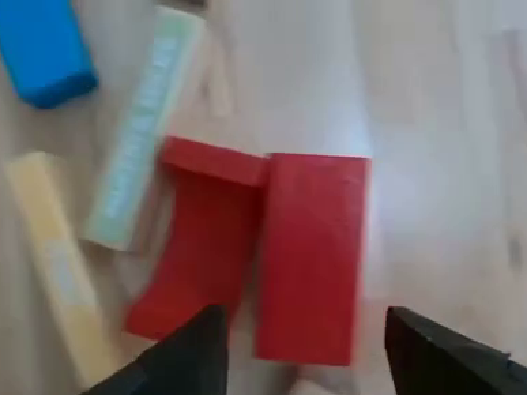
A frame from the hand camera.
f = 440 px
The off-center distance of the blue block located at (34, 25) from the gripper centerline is 92 mm left.
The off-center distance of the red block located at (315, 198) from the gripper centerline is 3 mm right.
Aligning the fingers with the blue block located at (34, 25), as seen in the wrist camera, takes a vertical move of 75 mm up.
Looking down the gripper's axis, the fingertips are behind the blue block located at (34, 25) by 72 mm.
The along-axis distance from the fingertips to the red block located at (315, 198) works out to 32 mm.
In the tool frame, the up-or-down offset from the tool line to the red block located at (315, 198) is 23 mm up.
